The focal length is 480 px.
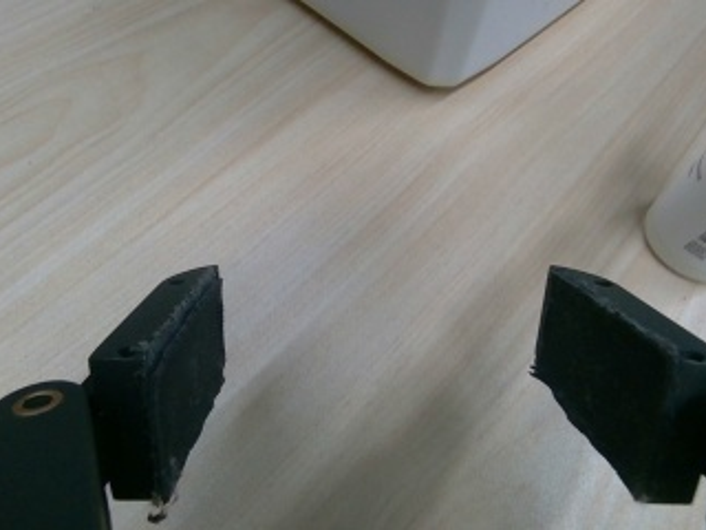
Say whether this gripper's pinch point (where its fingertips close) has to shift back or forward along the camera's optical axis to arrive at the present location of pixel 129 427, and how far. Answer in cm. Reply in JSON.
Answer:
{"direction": "back", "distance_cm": 4.9}

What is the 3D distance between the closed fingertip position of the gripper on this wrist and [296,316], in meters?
0.028

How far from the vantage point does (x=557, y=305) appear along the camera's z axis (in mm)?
90

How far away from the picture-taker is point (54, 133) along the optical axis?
0.154m

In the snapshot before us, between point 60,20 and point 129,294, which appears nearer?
point 129,294

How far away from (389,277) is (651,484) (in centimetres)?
8.1

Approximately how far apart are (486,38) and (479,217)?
0.057m

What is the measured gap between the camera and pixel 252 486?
0.111 m

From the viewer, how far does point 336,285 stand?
0.135 metres

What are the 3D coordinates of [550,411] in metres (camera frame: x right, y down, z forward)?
(0.050, 0.037, 0.123)

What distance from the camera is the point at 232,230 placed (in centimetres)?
14.1

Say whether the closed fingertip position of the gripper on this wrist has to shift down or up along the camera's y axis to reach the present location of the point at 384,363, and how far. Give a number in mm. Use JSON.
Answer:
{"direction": "down", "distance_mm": 18}

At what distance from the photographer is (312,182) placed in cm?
15.1

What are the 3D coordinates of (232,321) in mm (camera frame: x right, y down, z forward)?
(-33, 15, 129)

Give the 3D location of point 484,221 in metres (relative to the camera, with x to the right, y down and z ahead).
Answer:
(0.040, -0.013, 0.148)

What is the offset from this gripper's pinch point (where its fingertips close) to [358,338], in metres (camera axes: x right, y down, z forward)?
(-0.005, 0.012, 0.015)

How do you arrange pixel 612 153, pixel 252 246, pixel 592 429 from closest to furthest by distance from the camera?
1. pixel 592 429
2. pixel 252 246
3. pixel 612 153

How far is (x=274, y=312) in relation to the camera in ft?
0.429

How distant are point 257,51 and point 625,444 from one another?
167 mm

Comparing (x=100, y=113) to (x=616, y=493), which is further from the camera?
(x=100, y=113)

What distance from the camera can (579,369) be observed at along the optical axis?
0.084m

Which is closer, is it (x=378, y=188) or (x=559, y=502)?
(x=559, y=502)

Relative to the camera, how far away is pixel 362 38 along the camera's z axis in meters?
0.169

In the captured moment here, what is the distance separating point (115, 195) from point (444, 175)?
0.103 m

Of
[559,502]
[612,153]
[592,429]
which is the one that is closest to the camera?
[592,429]

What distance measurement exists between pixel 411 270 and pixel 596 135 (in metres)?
0.086
